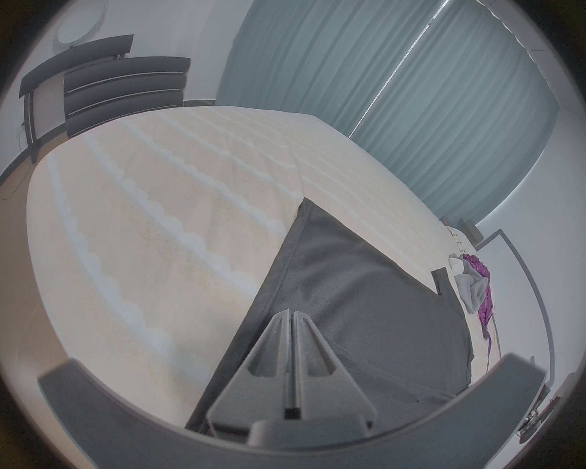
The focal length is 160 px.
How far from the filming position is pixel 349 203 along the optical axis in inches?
12.32

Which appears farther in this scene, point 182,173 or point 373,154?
point 373,154

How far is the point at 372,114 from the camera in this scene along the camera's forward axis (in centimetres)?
109.4

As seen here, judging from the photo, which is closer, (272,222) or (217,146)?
(272,222)

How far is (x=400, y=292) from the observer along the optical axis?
211 mm

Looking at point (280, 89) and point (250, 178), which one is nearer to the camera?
point (250, 178)

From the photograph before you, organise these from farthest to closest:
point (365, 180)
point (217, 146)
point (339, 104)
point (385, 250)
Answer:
point (339, 104) > point (365, 180) > point (385, 250) > point (217, 146)

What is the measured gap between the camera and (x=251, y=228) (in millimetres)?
168

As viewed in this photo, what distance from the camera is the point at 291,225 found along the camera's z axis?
193 mm

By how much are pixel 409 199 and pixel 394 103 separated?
3.266 ft

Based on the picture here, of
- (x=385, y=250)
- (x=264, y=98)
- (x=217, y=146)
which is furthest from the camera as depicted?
(x=264, y=98)

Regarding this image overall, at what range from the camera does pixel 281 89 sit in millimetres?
1262

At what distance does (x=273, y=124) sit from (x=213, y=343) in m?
0.570

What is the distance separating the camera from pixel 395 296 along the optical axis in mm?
197

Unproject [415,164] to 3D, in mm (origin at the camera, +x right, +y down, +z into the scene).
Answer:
(1154, -650, 1168)

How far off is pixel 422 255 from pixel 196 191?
0.530m

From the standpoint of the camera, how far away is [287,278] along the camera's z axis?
5.76 inches

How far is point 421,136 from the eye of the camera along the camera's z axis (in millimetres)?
1014

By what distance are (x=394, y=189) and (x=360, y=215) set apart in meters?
0.535

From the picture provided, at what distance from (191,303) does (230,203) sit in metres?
0.116

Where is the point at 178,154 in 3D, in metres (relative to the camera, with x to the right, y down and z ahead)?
(-0.166, -0.116, 0.184)

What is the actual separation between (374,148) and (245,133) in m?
1.392

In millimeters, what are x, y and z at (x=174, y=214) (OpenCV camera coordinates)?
(-116, -19, 133)
